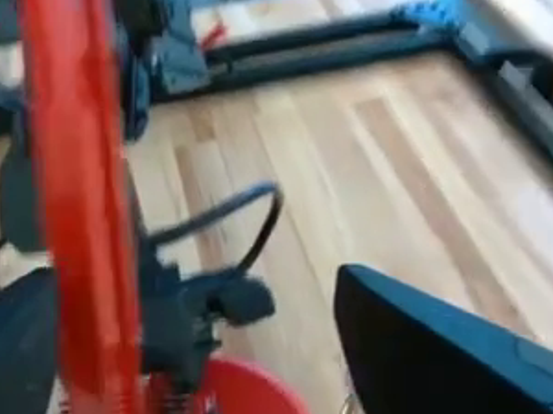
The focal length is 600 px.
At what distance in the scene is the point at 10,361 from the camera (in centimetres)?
7.1

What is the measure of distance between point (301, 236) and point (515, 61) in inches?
13.07

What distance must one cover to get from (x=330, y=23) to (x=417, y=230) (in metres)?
0.337

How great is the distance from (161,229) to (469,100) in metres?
0.366

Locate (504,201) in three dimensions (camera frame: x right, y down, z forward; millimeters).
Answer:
(204, -6, 594)

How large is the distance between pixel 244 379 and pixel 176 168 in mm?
264

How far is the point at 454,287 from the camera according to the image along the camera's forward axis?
0.529 metres

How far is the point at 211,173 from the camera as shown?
61.7 cm

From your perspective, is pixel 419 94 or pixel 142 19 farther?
pixel 419 94

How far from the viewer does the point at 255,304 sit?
41.9 centimetres

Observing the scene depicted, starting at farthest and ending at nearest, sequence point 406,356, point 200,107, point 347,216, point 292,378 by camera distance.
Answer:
point 200,107, point 347,216, point 292,378, point 406,356

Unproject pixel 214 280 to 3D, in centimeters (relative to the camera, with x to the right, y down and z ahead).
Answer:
(-4.3, 5.0, 41.1)

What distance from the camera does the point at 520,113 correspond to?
66.7cm

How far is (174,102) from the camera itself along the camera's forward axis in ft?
2.290

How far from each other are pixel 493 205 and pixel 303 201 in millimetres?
170

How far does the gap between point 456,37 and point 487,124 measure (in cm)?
14.3

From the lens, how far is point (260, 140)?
2.141ft

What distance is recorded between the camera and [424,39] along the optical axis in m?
0.752

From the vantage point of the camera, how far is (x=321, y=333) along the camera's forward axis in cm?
49.5

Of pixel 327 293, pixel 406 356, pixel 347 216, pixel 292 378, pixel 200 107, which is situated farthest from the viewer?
pixel 200 107

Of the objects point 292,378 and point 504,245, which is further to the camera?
point 504,245

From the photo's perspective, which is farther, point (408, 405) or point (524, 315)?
point (524, 315)

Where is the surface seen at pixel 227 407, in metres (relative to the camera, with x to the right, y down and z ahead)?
(-0.035, 0.140, 0.421)
